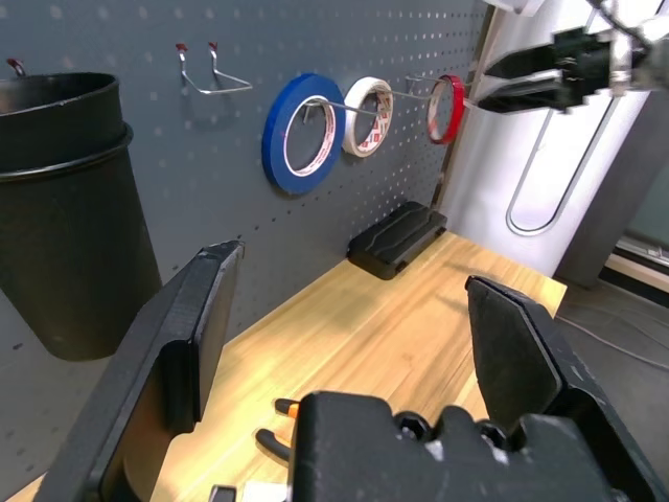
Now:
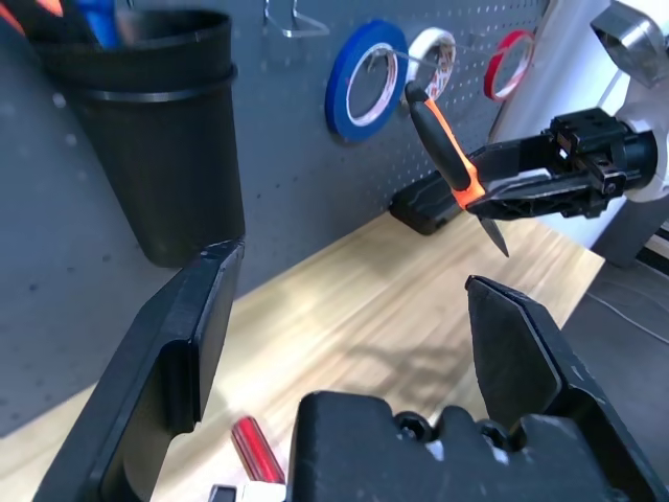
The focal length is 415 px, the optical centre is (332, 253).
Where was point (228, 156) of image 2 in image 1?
[128, 227]
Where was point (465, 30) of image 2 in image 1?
[400, 77]
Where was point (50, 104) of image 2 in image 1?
out of view
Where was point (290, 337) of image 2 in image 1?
[248, 407]
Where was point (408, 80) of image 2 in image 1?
[347, 128]
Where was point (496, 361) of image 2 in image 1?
on the gripper
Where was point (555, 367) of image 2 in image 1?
on the gripper
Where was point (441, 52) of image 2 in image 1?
[379, 99]
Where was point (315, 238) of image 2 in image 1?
[269, 296]
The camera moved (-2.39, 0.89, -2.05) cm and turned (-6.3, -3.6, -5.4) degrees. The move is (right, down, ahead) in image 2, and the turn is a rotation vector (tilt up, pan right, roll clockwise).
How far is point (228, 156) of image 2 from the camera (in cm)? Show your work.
Same point in image 1: (128, 227)
Lens distortion: small
Without the rotation = (128, 227) rotated by (6.3, 3.6, 5.4) degrees = (162, 164)
Shift in x = 162 − 228 = -66 px
Pixels from centre = 162 − 332 = -170 px
Depth = (focal length × move right − pixels from centre × move ahead) ÷ shift = (415 × (-2.39) − (-170) × (-2.05)) ÷ (-66) = (-991.85 − 348.5) ÷ (-66) = -1340.35 ÷ (-66) = 20.3 cm
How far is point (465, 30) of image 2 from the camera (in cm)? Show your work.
Same point in image 1: (400, 77)
Lens distortion: small
Without the rotation = (400, 77) rotated by (6.3, 3.6, 5.4) degrees = (451, 26)
Shift in x = 451 − 465 = -14 px
Pixels from centre = 451 − 332 = 119 px
Depth = (focal length × move right − pixels from centre × move ahead) ÷ shift = (415 × (-2.39) − 119 × (-2.05)) ÷ (-14) = (-991.85 − (-243.95)) ÷ (-14) = -747.9 ÷ (-14) = 53.4 cm
